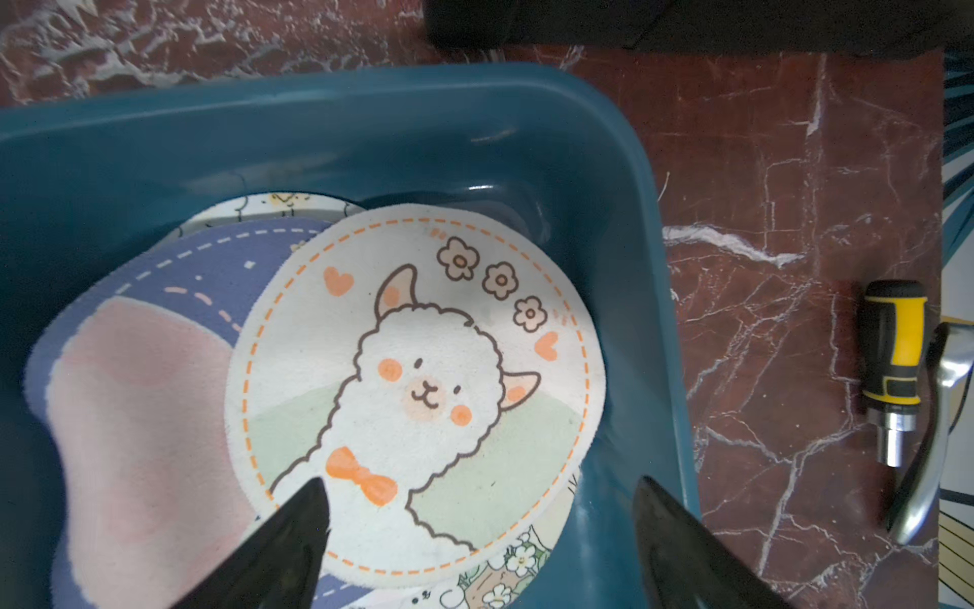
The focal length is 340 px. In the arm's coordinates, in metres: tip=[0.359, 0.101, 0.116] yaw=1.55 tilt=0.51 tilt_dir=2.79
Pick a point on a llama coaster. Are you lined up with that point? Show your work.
Llama coaster: pixel (416, 390)
Going straight down, the gripper lands at: (454, 413)
Offset right in the image: about -0.018 m
Offset up in the image: about 0.011 m
Image right, in the arm's axes = (cos(yaw), sin(yaw)) = (cos(1.55), sin(1.55)) = (0.021, 1.000)
Image up, in the arm's axes = (-sin(yaw), cos(yaw)) = (-1.000, 0.021)
Move = offset right * image right + offset up * image up = -0.018 * (0.021, 1.000) + 0.011 * (-1.000, 0.021) = (-0.011, -0.018) m
Target = tip + move = (0.359, 0.101) + (-0.011, -0.018) = (0.348, 0.083) m
Distance to move = sqrt((-0.011)^2 + (-0.018)^2) = 0.021 m
Lined up (within 0.02 m)? 0.021 >= 0.02, so no
